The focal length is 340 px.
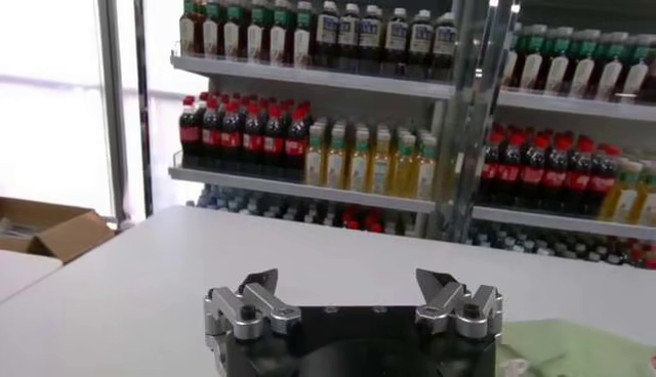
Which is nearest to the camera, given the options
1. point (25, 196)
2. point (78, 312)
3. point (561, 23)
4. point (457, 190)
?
point (78, 312)

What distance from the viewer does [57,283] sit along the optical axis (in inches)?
15.70

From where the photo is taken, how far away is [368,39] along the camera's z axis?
3.334ft

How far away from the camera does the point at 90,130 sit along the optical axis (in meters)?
1.865

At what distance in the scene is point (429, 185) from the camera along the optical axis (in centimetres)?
107.5

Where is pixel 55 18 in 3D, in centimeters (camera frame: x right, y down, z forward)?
(-138.6, -89.0, 170.8)

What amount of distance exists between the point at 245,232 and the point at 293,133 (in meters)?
0.565

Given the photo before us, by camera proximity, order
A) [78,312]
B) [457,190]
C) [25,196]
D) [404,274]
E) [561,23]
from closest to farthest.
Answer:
[78,312], [404,274], [457,190], [561,23], [25,196]

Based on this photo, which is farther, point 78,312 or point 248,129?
point 248,129

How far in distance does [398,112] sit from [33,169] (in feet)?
6.926

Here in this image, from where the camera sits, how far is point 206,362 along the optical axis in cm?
31.9

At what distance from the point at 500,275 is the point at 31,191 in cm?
253.1

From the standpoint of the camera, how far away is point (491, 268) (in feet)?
1.799

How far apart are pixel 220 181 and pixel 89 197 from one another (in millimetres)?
1367

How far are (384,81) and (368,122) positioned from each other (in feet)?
0.997

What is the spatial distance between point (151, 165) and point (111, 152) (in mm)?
1026

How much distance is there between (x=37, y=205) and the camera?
1.916m

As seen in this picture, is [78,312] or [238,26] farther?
[238,26]

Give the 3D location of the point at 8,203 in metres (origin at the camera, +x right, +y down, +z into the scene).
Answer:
(-1.838, 0.054, 1.929)

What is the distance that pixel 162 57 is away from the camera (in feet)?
5.416

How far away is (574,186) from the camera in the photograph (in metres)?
1.040

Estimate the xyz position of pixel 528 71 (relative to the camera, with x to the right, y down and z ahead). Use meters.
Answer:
(0.596, -0.364, 0.996)

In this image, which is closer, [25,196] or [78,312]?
[78,312]
